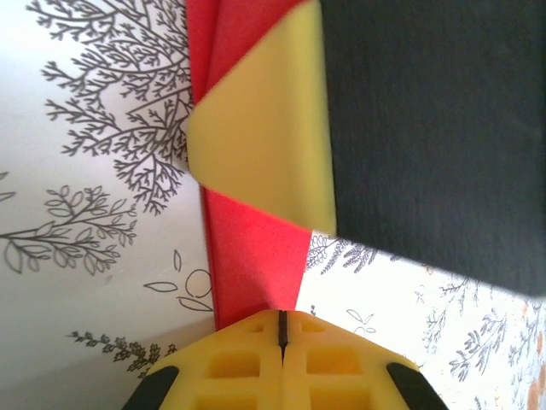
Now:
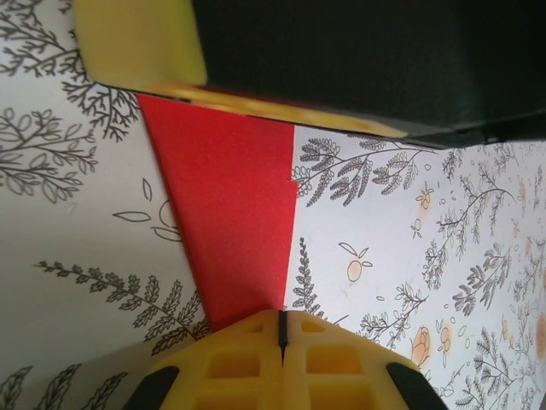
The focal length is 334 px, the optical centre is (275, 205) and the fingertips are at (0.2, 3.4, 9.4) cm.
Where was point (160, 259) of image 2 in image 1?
[181, 328]
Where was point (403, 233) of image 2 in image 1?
[407, 299]
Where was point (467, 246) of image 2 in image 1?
[466, 310]
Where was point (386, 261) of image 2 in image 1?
[388, 327]
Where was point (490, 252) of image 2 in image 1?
[487, 316]
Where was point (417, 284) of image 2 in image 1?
[416, 350]
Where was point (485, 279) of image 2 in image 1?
[481, 344]
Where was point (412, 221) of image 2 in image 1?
[416, 287]
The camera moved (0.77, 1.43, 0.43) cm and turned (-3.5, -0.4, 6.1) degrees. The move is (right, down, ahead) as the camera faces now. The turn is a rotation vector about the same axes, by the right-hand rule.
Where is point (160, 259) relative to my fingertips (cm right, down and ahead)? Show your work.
Same point in image 1: (181, 328)
Lens distortion: small
Without the rotation = (181, 328) rotated by (3.5, 0.4, -6.1) degrees = (198, 314)
Disparity in y = 314 − 259 = 55 px
Pixels from centre = 314 − 205 = 109 px
Depth = (focal length × move down − pixels from centre × move ahead) / disparity = (334 × 1.43 − 109 × 0.43) / 55 = (477.62 − 46.87) / 55 = 430.75 / 55 = 7.8 cm
Right of the camera = (x − centre x) × depth / focal length = (160 − 275) × 7.8 / 334 = -2.7 cm
Down from the camera = (y − centre y) × depth / focal length = (259 − 205) × 7.8 / 334 = 1.3 cm
Offset = (right, down, depth) − fingertips = (-2.7, 1.3, 7.8) − (0.2, 3.4, 9.4) = (-2.9, -2.1, -1.6) cm
Would closing now pinch that exact spot? no
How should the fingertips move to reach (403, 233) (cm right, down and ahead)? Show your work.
Same point in image 1: (407, 299)
Lens distortion: small
Without the rotation = (407, 299) rotated by (3.5, 0.4, -6.1) degrees = (416, 263)
Disparity in y = 263 − 233 = 30 px
Pixels from centre = 263 − 205 = 58 px
Depth = (focal length × move down − pixels from centre × move ahead) / disparity = (334 × 1.43 − 58 × 0.43) / 30 = (477.62 − 24.94) / 30 = 452.68 / 30 = 15.1 cm
Right of the camera = (x − centre x) × depth / focal length = (403 − 275) × 15.1 / 334 = 5.8 cm
Down from the camera = (y − centre y) × depth / focal length = (233 − 205) × 15.1 / 334 = 1.3 cm
Offset = (right, down, depth) − fingertips = (5.8, 1.3, 15.1) − (0.2, 3.4, 9.4) = (5.6, -2.1, 5.7) cm
Would closing now pinch that exact spot? no
